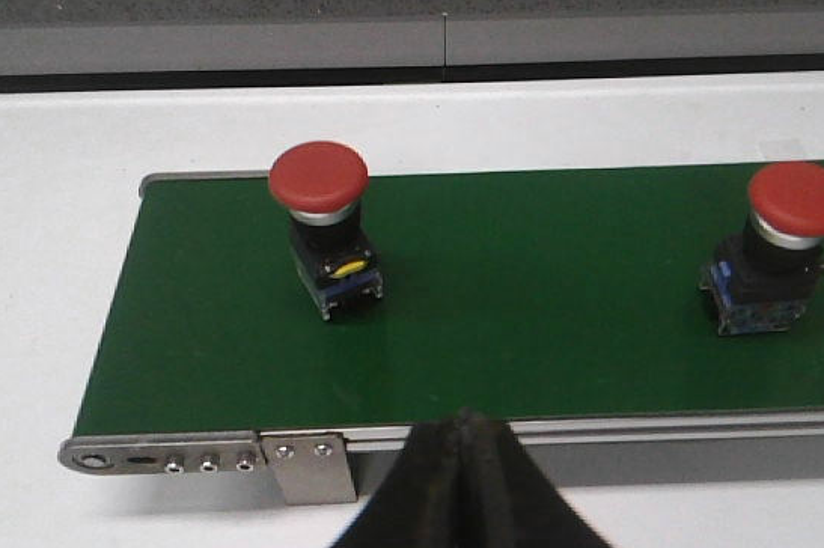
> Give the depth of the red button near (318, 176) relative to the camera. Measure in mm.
Maybe 285 mm.
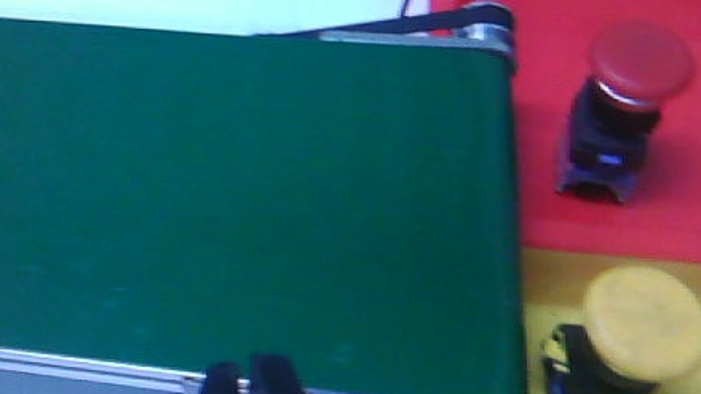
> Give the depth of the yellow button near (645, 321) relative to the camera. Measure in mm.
Maybe 249 mm.
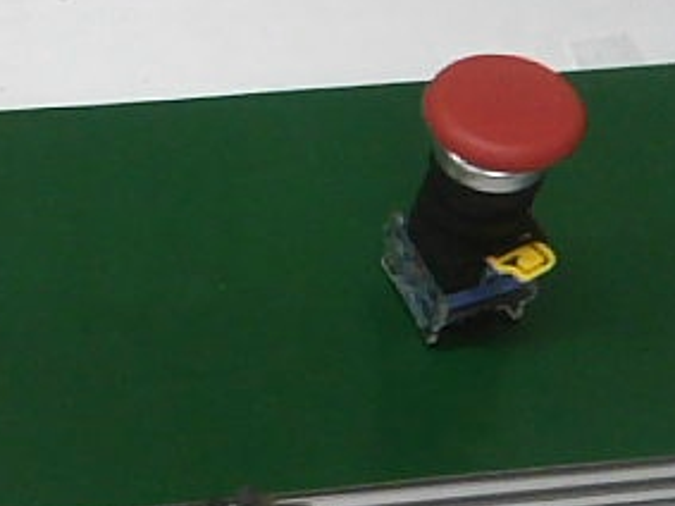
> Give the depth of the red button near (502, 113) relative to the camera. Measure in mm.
Maybe 276 mm.
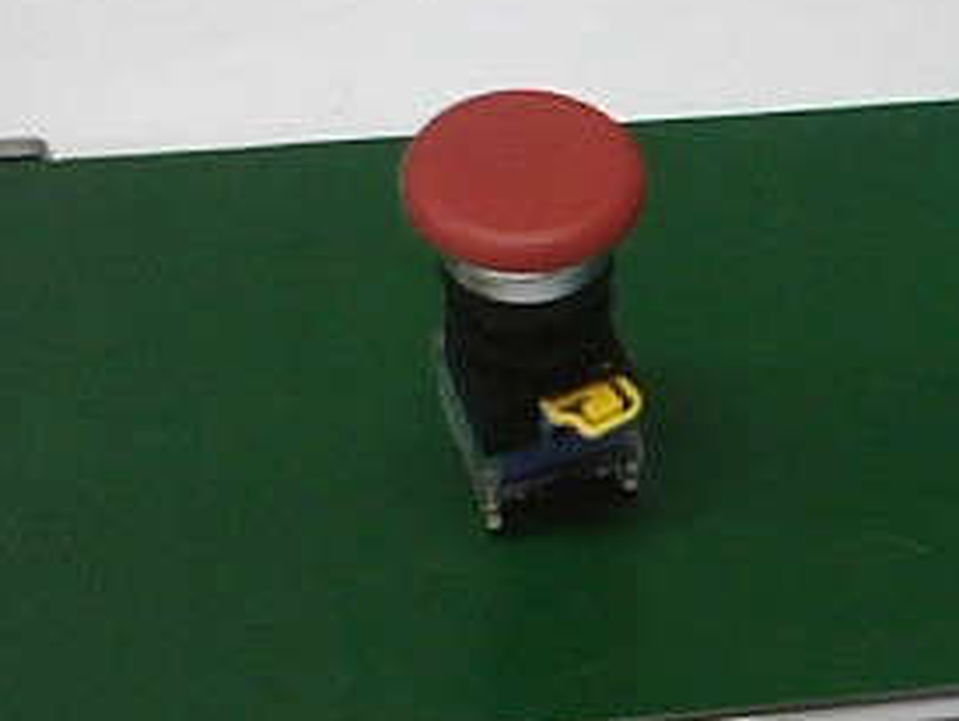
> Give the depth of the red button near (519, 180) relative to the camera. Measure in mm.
Maybe 264 mm.
